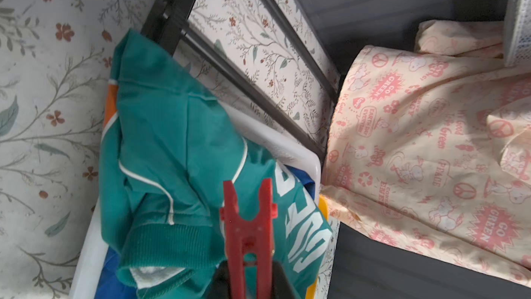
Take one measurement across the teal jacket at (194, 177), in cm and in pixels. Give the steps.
Real span ~ 14.3 cm
Endpoints: (101, 223), (260, 146)
Span in the image = sqrt((260 - 101)**2 + (223 - 146)**2) = 177 px
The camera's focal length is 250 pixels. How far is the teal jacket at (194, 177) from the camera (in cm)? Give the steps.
Depth = focal length * real span / span in the image = 250 * 14.3 / 177 = 20.2 cm
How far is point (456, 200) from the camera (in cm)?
43.4
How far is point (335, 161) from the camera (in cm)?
59.3
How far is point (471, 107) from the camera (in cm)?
47.3
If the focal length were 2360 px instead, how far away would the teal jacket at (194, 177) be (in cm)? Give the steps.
Depth = focal length * real span / span in the image = 2360 * 14.3 / 177 = 190.7 cm
